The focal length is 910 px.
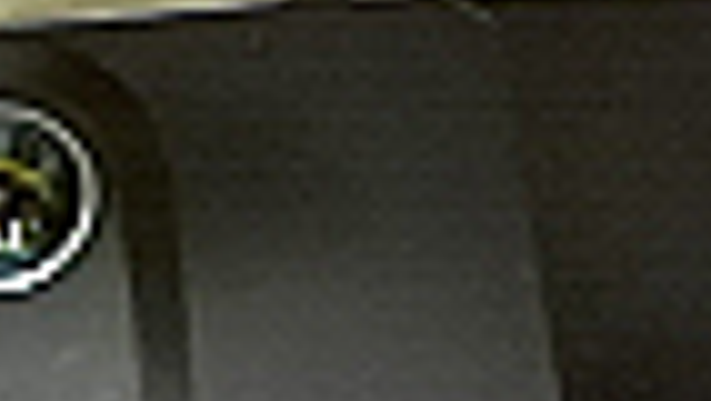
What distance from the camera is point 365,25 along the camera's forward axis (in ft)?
1.01

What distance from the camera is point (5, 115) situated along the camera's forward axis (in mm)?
264

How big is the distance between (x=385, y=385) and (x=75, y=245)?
10.7 centimetres

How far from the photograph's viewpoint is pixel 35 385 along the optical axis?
0.897ft

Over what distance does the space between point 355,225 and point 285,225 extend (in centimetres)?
2.3

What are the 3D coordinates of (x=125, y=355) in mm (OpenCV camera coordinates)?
(-69, 46, 280)

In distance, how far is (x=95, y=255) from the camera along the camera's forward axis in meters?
0.28

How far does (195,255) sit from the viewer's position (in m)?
0.29

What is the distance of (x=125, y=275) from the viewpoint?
0.28m

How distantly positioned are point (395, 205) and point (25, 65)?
0.12 metres

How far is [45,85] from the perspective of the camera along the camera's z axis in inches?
10.78

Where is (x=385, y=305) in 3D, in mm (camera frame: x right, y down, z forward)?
(10, 34, 303)

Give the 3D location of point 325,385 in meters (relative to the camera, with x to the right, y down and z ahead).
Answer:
(-0.009, 0.059, 0.295)

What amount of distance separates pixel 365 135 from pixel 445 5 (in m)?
0.06

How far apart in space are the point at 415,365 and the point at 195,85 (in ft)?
0.38

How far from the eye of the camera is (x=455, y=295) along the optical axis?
0.31 m

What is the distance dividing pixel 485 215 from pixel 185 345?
10.8 cm

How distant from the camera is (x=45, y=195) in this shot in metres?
0.26
